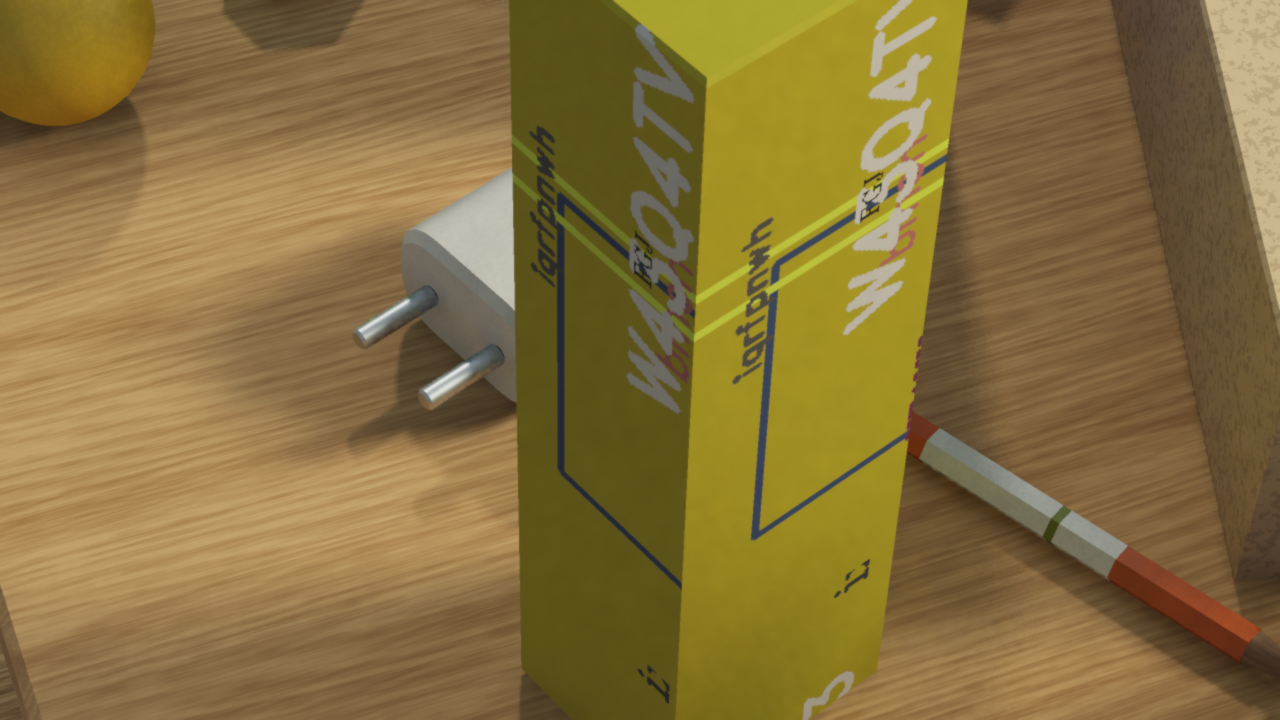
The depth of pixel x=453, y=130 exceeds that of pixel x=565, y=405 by 15.3 cm.
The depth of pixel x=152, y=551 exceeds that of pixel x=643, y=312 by 11.9 cm.
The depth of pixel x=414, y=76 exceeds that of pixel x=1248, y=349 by 9.4 cm.
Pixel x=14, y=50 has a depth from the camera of 58.1 cm.
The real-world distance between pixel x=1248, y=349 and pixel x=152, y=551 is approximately 19.5 cm.
